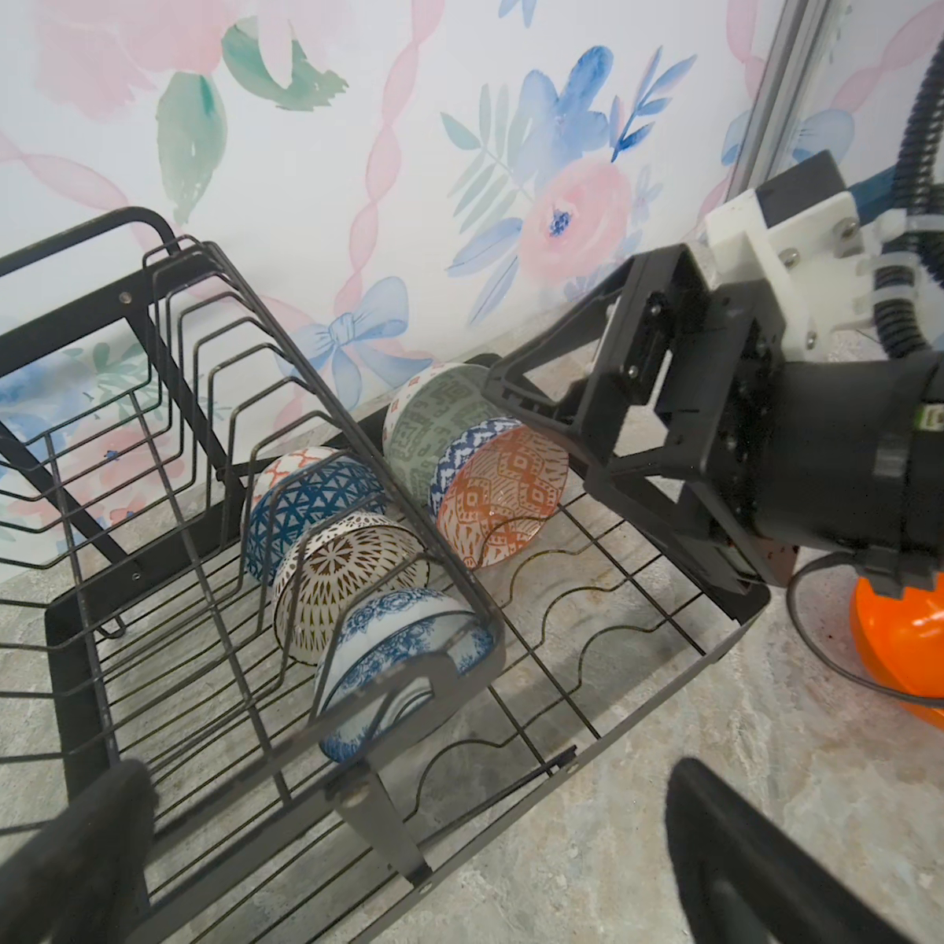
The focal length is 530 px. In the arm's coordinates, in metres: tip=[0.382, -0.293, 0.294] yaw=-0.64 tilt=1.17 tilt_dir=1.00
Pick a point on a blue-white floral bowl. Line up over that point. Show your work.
Blue-white floral bowl: pixel (408, 624)
Going straight down, the gripper lands at: (476, 906)
Error right in the image ~ -0.022 m
Error up in the image ~ 0.106 m
Image right, in the arm's axes = (cos(yaw), sin(yaw)) = (cos(-0.64), sin(-0.64)) = (0.802, -0.597)
Image up, in the arm's axes = (-sin(yaw), cos(yaw)) = (0.597, 0.802)
Move = error right * image right + error up * image up = -0.022 * (0.802, -0.597) + 0.106 * (0.597, 0.802) = (0.046, 0.098) m
Target = tip + move = (0.382, -0.293) + (0.046, 0.098) = (0.428, -0.195) m
Length of the move = sqrt(0.046**2 + 0.098**2) = 0.108 m
Lined up already (within 0.02 m)? 0.108 >= 0.02, so no
